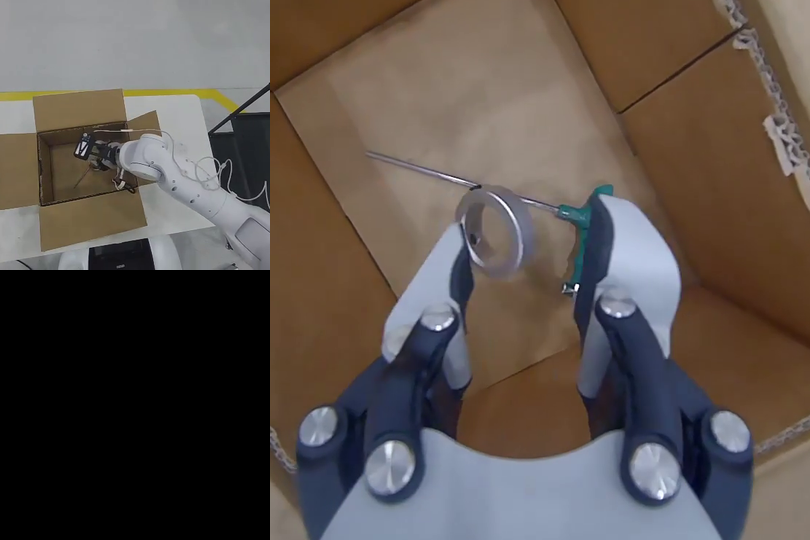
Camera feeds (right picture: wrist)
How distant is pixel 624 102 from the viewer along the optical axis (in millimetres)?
225

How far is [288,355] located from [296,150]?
0.519ft

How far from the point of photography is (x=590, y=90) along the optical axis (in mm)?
245

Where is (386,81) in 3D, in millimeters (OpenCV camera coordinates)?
(-114, -138, 239)

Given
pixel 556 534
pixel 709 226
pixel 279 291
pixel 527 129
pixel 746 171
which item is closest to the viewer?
pixel 556 534

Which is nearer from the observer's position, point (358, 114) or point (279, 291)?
point (279, 291)

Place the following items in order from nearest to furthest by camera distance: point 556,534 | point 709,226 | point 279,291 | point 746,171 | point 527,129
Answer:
1. point 556,534
2. point 746,171
3. point 279,291
4. point 709,226
5. point 527,129

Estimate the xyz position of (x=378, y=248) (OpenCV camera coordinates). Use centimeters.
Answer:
(-12.7, -1.6, 27.0)

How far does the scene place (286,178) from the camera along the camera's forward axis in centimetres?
21.6

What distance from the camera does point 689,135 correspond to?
0.173m

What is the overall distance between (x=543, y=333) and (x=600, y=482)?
230 millimetres

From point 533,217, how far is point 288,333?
168mm

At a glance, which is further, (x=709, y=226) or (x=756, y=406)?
(x=709, y=226)

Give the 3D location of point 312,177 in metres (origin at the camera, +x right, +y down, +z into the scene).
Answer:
(-0.167, -0.067, 0.243)

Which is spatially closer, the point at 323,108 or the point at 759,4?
the point at 759,4

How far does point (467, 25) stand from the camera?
0.231 m

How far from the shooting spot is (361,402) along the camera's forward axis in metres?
0.077

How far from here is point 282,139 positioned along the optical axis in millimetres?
229

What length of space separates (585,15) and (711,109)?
0.386 feet

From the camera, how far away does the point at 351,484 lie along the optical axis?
65 millimetres

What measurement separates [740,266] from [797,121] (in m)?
0.105

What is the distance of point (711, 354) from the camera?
202 mm

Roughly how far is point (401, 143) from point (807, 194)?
0.249 metres
